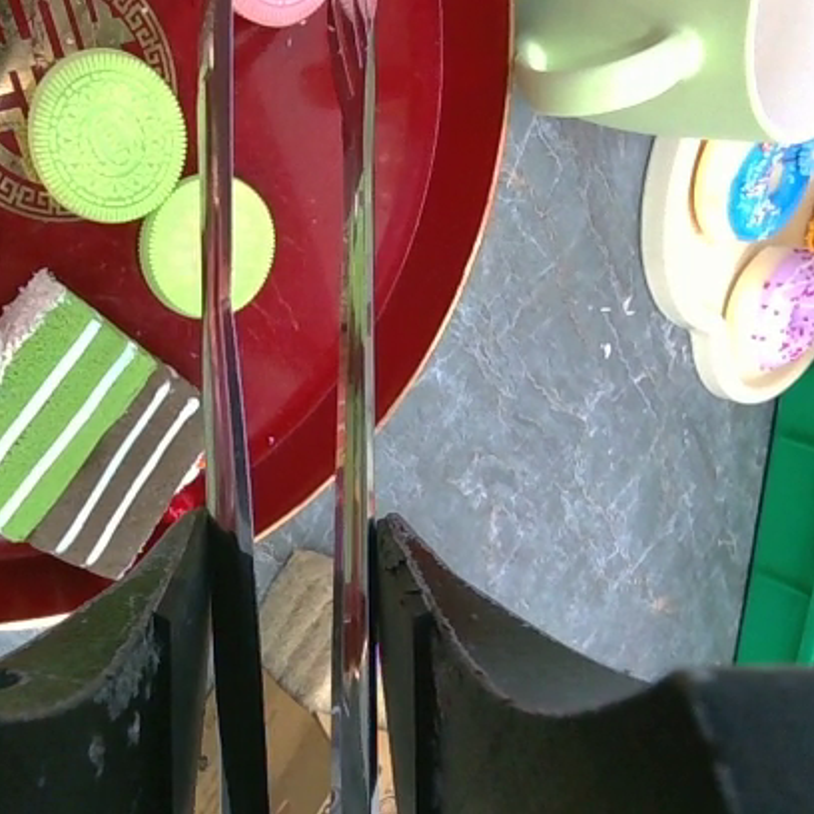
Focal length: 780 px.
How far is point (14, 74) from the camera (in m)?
0.201
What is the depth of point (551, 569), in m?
0.444
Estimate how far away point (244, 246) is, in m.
0.247
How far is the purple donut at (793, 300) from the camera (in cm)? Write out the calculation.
Real span ≈ 6.5 cm
Edge pixels: (771, 369), (809, 253)
Span in pixels = √((809 − 771)² + (369 − 253)²) = 122 px
Depth = focal length × real span / span in pixels = 780 × 6.5 / 122 = 41.6 cm
